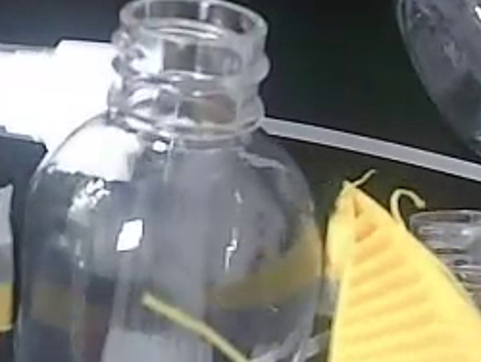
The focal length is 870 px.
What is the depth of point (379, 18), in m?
0.183
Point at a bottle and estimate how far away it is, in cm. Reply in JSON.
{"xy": [170, 201], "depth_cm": 11.4}
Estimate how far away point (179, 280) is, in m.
0.113
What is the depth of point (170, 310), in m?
0.112
